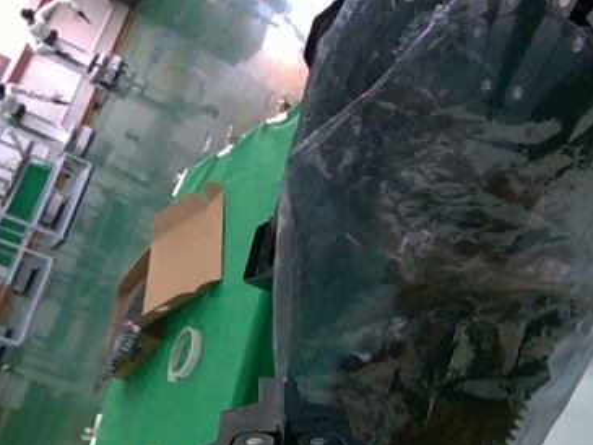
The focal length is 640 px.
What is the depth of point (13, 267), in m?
6.32
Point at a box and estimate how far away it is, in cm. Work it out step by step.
Location: (181, 265)
Opposite edges: (117, 377), (220, 189)
Size in the image = √((220 - 117)² + (377 - 189)²) = 214 px
Actual size ≈ 43.7 cm
Depth = focal length · actual size / size in the image = 640 · 43.7 / 214 = 130.7 cm
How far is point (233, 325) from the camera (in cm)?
100.3
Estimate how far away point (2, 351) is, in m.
6.46
